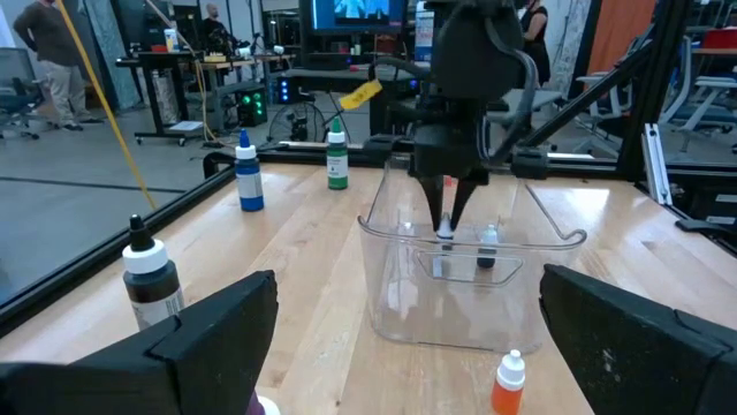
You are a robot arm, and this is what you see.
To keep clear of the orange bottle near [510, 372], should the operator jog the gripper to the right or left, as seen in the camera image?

left

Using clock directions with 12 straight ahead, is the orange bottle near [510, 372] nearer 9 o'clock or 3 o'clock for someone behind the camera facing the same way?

3 o'clock

